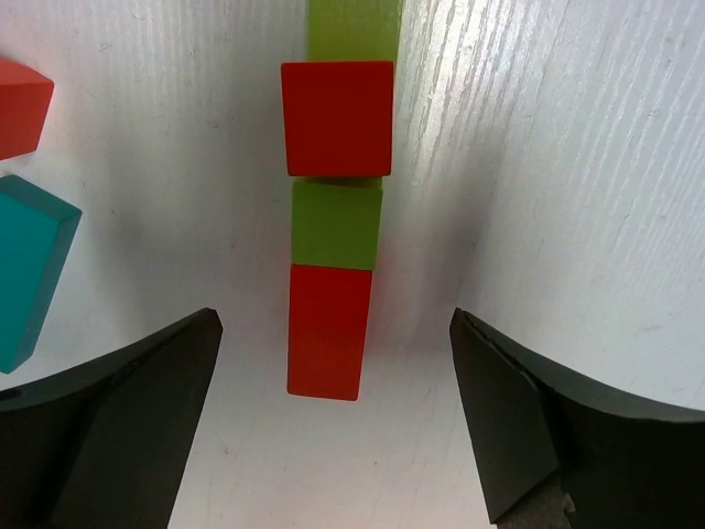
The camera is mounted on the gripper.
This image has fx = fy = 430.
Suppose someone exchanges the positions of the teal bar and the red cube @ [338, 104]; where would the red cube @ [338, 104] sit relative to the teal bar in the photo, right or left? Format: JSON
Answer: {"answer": "left"}
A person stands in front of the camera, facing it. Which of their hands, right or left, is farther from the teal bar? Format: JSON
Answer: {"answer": "left"}
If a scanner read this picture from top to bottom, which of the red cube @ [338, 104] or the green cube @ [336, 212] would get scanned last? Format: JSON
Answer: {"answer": "the green cube"}
